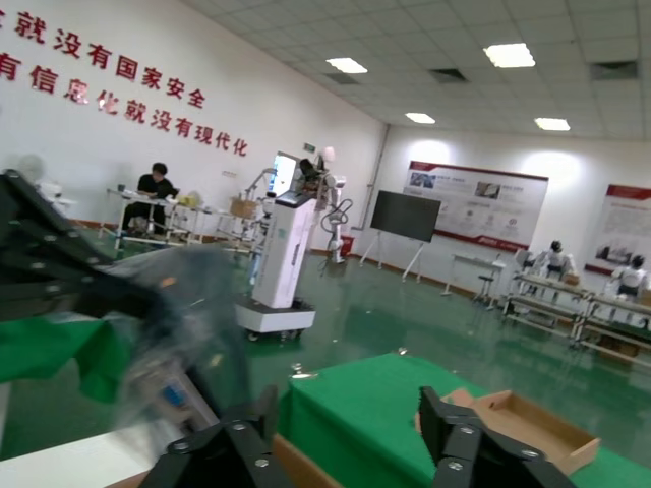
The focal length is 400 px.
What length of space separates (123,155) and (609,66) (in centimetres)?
630.0

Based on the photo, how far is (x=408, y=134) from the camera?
340.27 inches

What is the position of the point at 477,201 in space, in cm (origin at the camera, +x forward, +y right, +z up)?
(755.1, 284.4, 85.0)

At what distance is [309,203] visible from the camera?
3148 millimetres

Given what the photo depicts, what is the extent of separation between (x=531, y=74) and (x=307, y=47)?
10.648 feet

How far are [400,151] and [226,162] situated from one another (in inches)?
153.10

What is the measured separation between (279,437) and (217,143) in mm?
6512

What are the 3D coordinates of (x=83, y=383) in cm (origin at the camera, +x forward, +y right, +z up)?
(120.0, -74.2, -41.8)

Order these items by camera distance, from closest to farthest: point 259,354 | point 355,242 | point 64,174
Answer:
point 259,354, point 64,174, point 355,242

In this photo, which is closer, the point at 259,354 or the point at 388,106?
the point at 259,354

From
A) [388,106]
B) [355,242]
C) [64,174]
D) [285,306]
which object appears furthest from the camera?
[355,242]

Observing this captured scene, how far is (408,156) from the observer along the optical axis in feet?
28.06

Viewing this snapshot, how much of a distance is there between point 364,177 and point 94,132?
203.05 inches

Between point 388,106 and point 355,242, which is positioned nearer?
point 388,106

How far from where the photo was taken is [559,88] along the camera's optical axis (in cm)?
541.0

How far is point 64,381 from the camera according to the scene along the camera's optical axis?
1.96 meters

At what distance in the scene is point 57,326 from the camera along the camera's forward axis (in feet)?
3.53

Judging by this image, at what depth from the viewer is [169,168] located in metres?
6.01

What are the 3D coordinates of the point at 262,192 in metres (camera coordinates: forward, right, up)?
(6.885, -1.116, 0.930)

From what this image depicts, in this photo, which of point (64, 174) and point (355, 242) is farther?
point (355, 242)

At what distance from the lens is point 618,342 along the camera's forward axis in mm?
5325

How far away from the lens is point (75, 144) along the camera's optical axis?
17.053ft

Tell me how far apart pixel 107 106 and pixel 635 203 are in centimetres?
793.8
